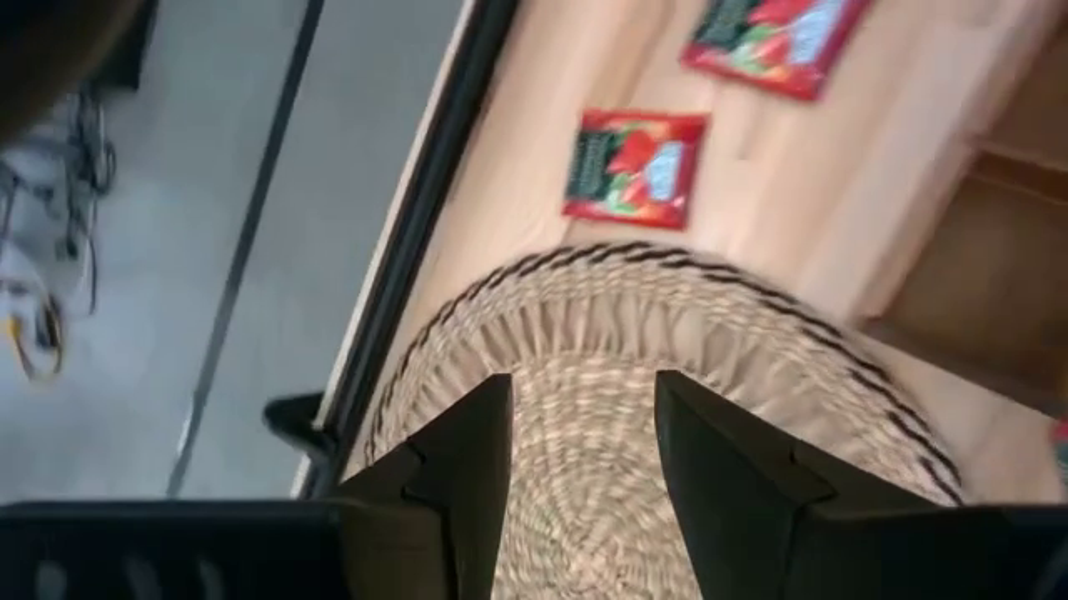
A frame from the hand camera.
### I'm curious how wide the red sachet at (636, 147) is. In cm, please. Leave out the unit.
7.1

### Find the distance between the red sachet at (636, 147) and the camera. In cm, please. Leave out the unit.
30.6

